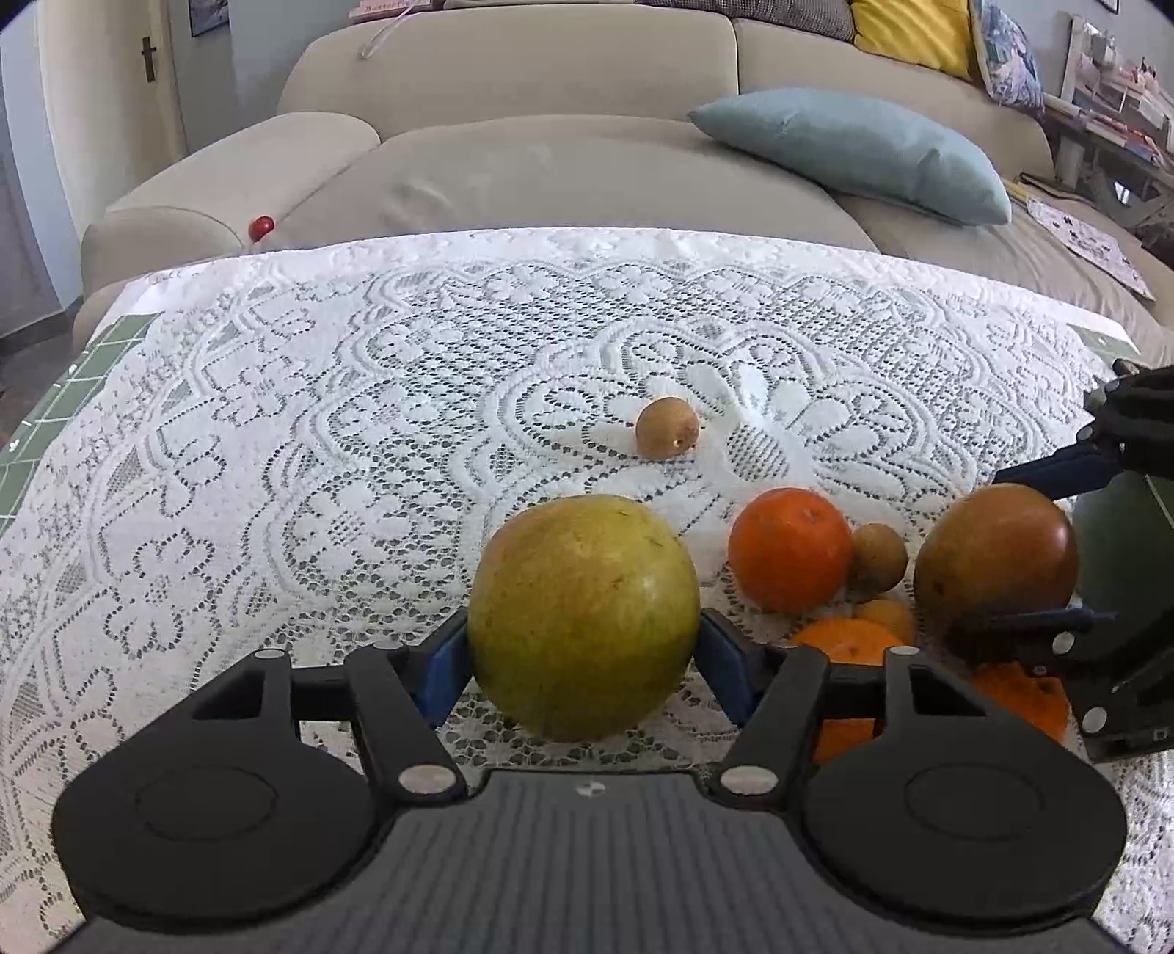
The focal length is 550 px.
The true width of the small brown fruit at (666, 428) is twenty-eight millimetres.
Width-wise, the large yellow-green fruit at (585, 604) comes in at fifty-six millimetres.
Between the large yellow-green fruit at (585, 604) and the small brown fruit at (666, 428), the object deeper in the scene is the small brown fruit.
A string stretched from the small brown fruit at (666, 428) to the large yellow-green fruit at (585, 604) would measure one hundred twenty-one millimetres.
